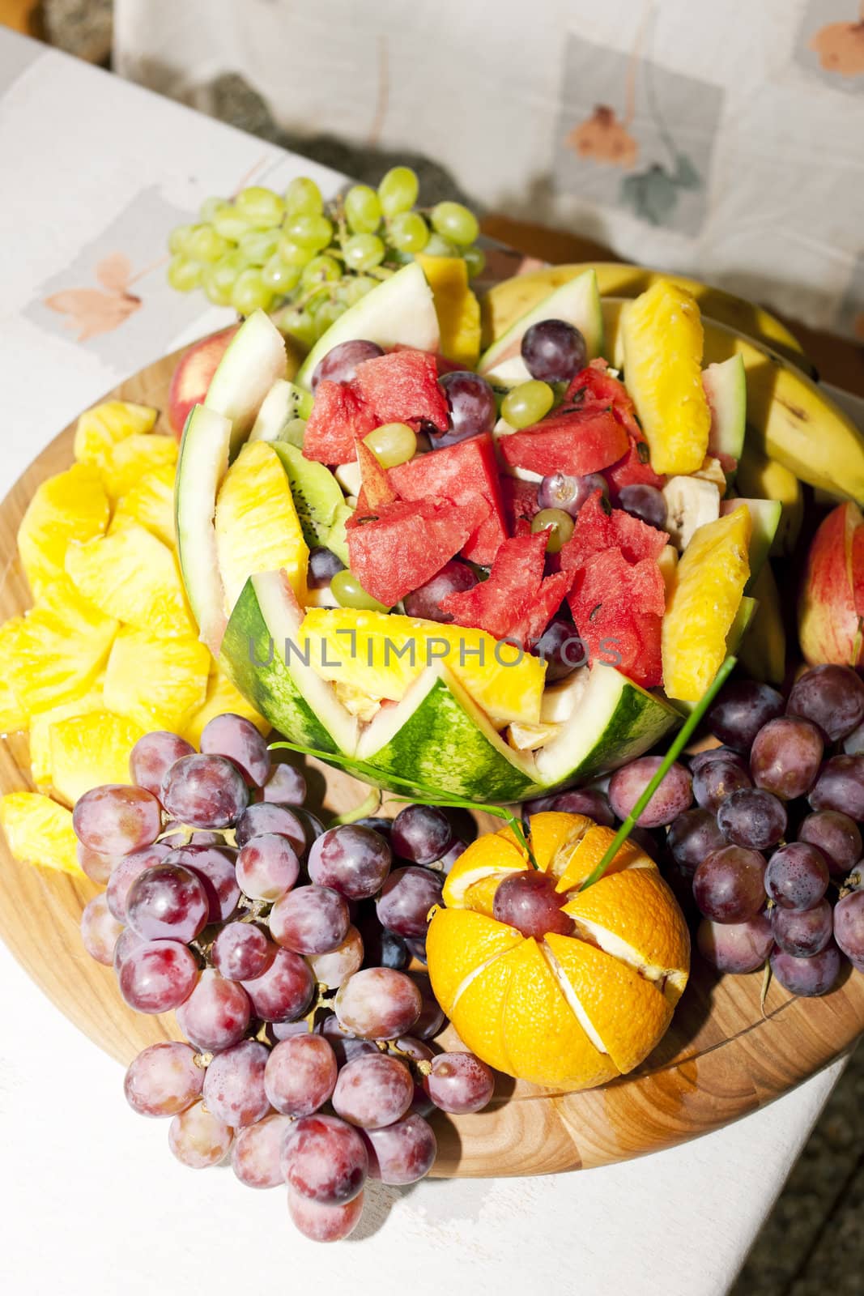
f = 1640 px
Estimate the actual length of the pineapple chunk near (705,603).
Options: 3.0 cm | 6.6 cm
6.6 cm

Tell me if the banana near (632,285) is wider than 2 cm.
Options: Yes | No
Yes

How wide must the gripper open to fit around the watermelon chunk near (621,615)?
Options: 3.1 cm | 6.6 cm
3.1 cm

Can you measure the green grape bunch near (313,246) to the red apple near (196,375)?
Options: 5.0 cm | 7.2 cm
7.2 cm

